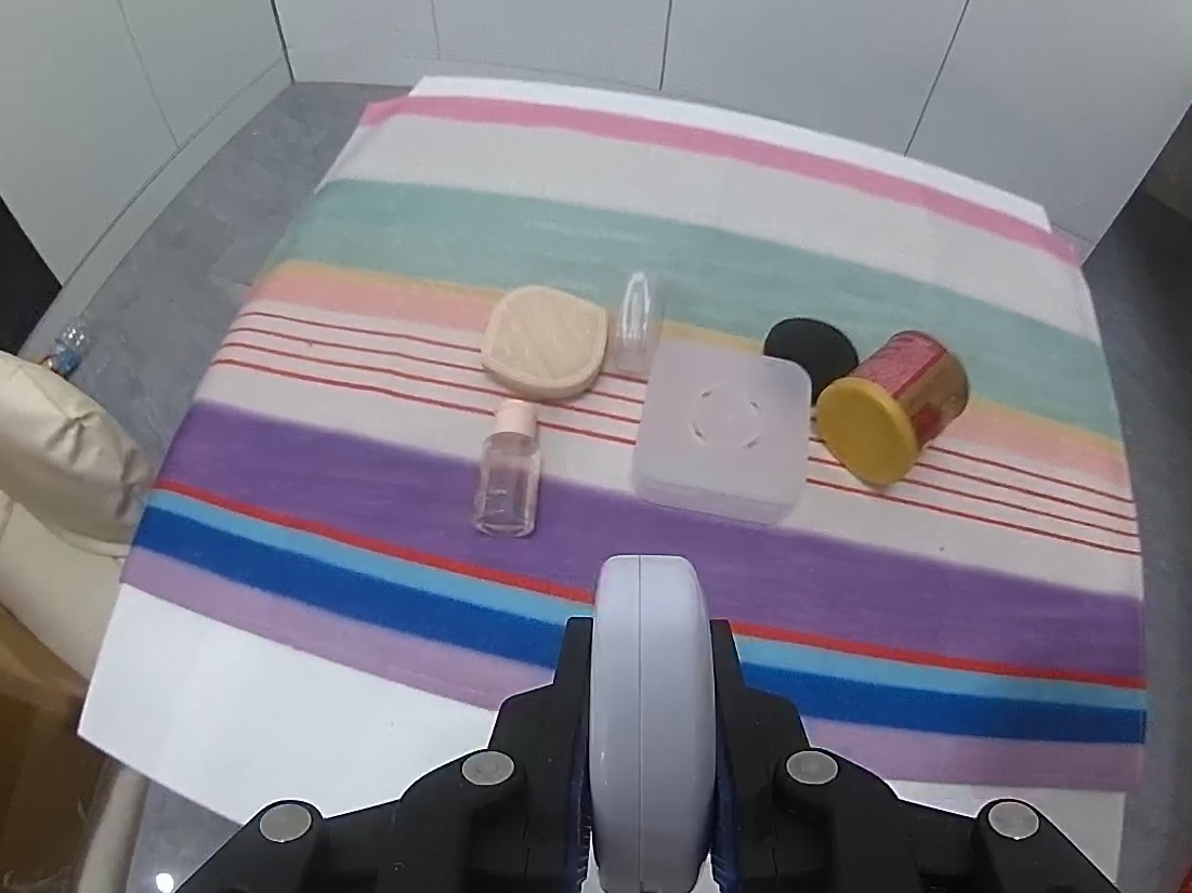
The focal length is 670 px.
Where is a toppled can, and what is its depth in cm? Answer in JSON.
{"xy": [893, 406], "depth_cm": 28.1}
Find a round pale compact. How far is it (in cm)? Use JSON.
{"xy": [646, 714], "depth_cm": 7.8}
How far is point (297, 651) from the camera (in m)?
0.266
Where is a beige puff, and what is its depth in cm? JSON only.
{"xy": [544, 327], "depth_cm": 33.4}
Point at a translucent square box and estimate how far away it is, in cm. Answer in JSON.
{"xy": [720, 435], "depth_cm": 30.3}
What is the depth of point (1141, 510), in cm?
87.3
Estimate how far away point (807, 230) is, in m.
0.410
